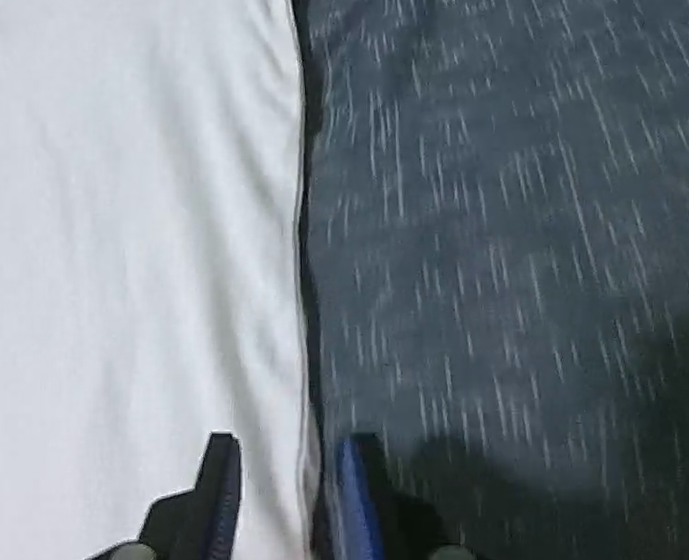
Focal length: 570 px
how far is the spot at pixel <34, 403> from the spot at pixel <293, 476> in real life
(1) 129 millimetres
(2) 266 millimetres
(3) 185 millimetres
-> (1)
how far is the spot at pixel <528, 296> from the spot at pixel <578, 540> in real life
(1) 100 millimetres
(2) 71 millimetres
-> (2)
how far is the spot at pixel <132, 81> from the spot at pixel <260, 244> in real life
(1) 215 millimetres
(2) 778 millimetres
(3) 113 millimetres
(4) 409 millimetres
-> (3)
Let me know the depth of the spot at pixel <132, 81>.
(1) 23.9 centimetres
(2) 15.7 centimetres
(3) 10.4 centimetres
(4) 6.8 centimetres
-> (1)
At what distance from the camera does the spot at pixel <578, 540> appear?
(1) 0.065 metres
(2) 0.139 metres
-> (2)
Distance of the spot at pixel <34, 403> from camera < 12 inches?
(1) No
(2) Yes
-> (2)
